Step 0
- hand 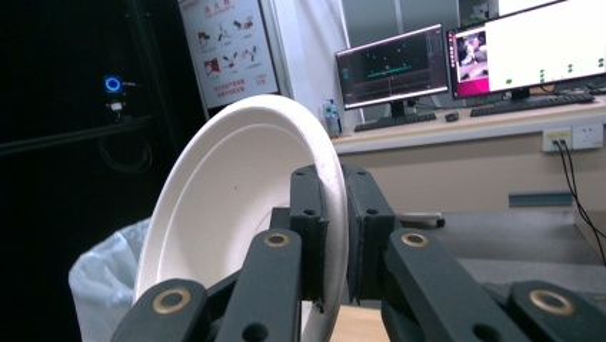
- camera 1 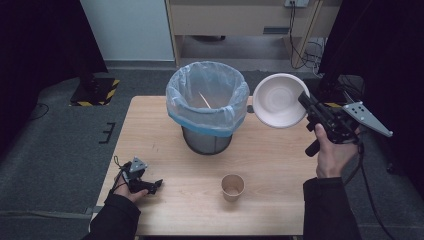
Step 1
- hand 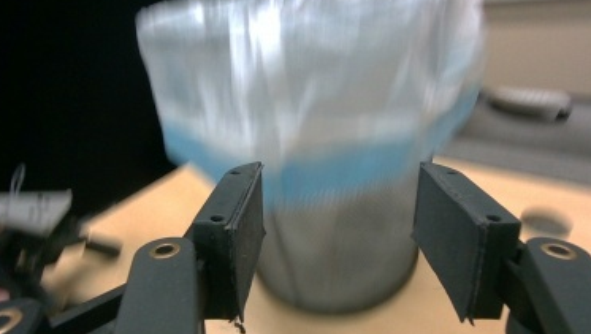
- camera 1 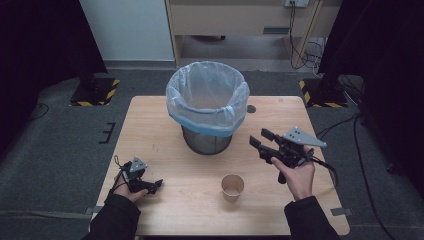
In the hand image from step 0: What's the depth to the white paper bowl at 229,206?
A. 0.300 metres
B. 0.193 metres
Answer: B
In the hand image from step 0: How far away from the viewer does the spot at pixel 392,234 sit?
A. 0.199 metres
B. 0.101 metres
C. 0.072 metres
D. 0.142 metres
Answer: C
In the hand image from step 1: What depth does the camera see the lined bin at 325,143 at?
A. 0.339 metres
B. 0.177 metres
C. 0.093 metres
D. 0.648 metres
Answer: B
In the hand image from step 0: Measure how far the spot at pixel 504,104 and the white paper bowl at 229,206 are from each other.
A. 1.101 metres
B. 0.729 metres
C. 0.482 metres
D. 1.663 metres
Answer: D
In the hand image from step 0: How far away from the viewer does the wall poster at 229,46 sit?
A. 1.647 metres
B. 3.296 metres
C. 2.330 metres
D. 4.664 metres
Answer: A
